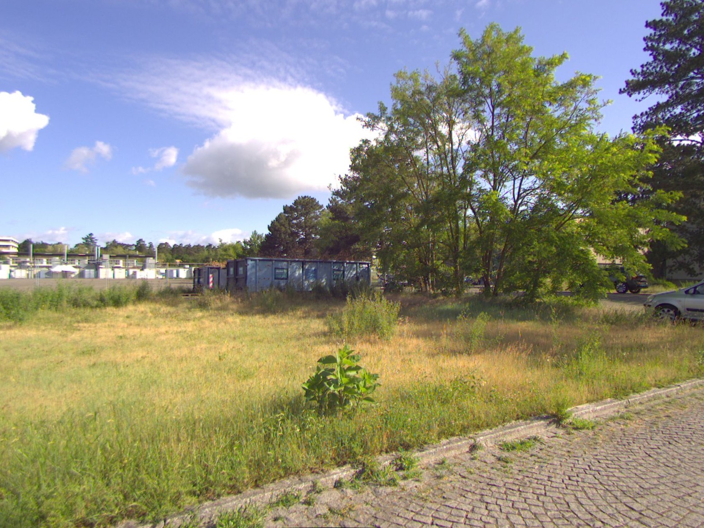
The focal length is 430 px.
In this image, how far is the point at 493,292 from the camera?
17144 mm

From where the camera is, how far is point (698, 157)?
3027 cm

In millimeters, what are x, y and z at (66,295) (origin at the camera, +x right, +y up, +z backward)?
(-9169, -957, -13477)

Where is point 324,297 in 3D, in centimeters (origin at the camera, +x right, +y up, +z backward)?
(-113, -130, -1753)

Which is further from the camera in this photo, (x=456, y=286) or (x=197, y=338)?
(x=456, y=286)

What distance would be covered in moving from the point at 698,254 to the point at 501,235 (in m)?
44.6

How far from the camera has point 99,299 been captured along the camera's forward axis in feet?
44.5

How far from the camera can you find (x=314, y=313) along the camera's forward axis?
13289 millimetres

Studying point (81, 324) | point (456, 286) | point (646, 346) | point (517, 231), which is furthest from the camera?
point (456, 286)

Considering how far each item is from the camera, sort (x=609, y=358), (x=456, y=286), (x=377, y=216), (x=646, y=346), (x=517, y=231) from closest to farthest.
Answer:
(x=609, y=358)
(x=646, y=346)
(x=517, y=231)
(x=456, y=286)
(x=377, y=216)

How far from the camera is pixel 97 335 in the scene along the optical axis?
928 cm

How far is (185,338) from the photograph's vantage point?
352 inches

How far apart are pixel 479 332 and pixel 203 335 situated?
608 centimetres

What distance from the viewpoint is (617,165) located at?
38.0 ft

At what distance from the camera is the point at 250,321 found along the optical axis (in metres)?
11.4

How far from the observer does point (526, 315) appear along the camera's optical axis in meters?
12.5

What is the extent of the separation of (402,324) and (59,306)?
1044cm

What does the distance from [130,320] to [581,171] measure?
1300 cm

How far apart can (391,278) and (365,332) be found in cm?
979

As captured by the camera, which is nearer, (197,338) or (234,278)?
(197,338)

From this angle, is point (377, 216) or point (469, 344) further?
point (377, 216)

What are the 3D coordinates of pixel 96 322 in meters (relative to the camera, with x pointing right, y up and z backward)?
(-6.64, -1.47, -10.96)

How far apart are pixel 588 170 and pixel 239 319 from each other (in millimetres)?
10278
